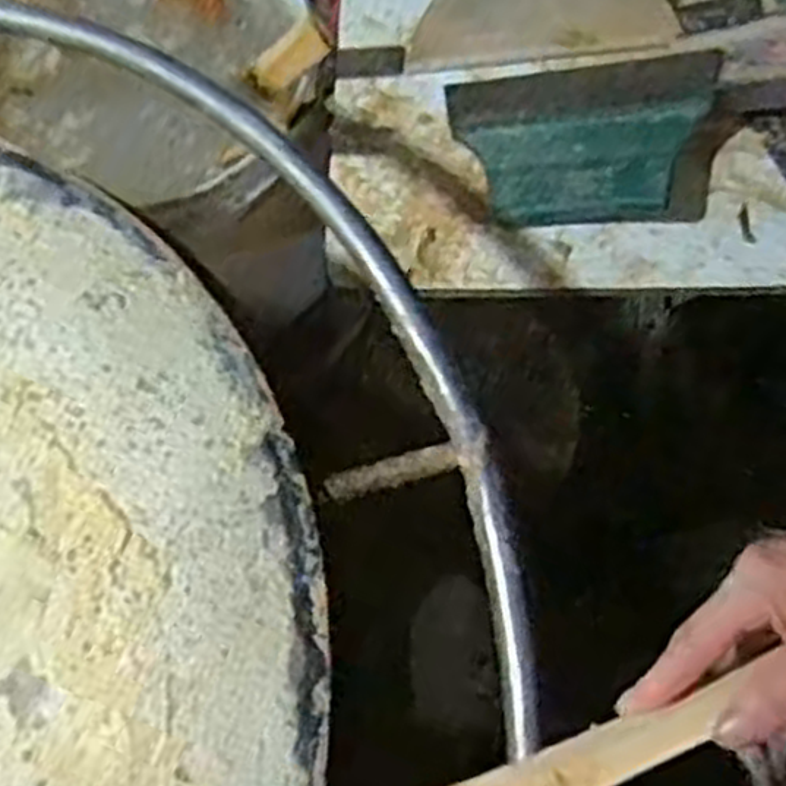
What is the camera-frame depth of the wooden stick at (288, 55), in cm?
86.0
